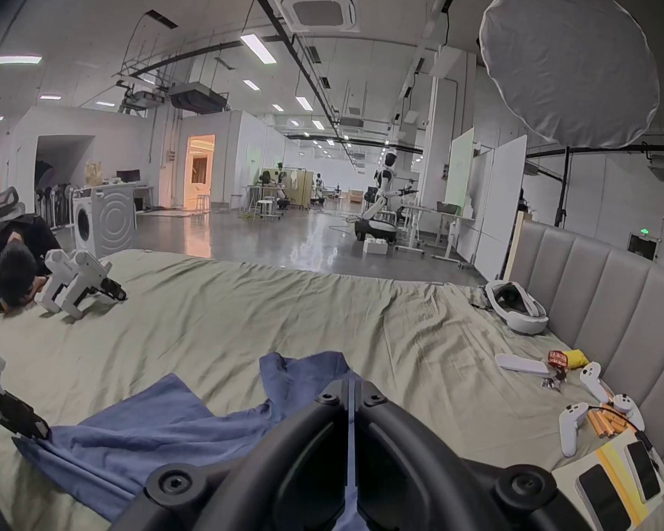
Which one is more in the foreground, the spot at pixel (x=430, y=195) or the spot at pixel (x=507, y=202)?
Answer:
The spot at pixel (x=507, y=202) sits closer.
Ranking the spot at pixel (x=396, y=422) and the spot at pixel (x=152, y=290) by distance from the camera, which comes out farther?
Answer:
It's the spot at pixel (x=152, y=290).
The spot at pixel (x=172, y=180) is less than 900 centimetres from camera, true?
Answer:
Yes.
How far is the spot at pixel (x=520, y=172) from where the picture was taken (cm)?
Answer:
It's roughly 195 centimetres from the lens.
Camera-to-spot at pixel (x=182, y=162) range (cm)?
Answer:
Looks like 624 centimetres.
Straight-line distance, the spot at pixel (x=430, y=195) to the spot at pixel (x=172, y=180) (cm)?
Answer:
It's about 718 centimetres.
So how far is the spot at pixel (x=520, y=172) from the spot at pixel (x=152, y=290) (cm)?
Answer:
Estimated: 300 centimetres.
